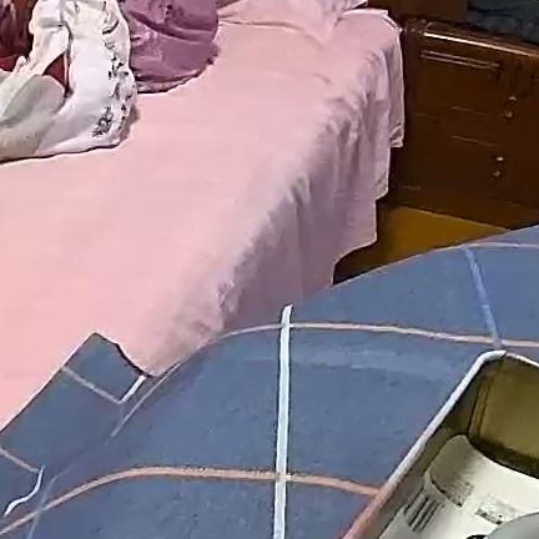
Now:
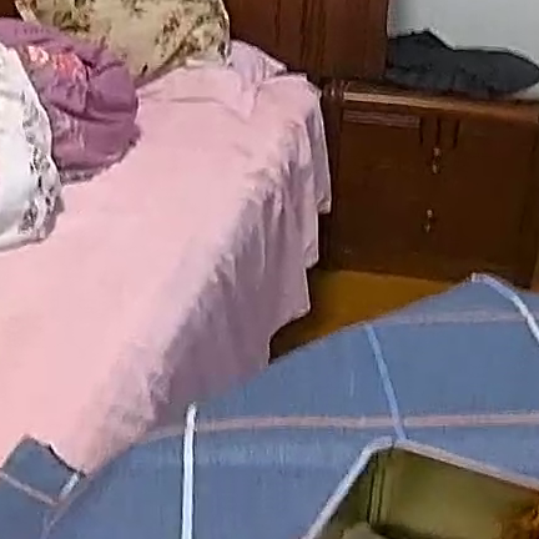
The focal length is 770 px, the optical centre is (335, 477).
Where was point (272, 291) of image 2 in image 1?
[341, 218]
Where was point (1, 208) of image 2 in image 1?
[76, 112]
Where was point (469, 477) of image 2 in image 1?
out of view
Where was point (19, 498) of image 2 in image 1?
[83, 395]
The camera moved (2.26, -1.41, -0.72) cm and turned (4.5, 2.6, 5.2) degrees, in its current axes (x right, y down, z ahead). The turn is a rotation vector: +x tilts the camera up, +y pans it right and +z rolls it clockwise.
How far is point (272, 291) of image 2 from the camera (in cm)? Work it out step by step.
Match in image 1: (341, 218)
Lens distortion: too large to triangulate
Depth by eye ≈ 115.9 cm
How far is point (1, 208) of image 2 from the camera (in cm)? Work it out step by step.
Match in image 1: (76, 112)
Lens distortion: too large to triangulate
Depth by eye ≈ 83.0 cm
